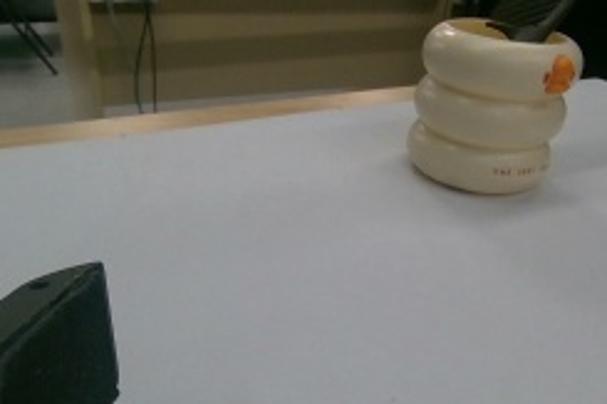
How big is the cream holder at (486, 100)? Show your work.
True size ≈ 9.6 cm
Opposite edges: (479, 192), (505, 38)
Apparent size = √((505 − 479)² + (192 − 38)²) = 156 px
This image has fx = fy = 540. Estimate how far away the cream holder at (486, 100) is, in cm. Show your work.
Depth = focal length × true size / apparent size = 540 × 9.6 / 156 = 33.2 cm
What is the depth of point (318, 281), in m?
0.273
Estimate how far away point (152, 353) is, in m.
0.222
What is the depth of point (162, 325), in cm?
23.7
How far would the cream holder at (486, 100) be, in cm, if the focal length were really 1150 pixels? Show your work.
Depth = focal length × true size / apparent size = 1150 × 9.6 / 156 = 70.8 cm
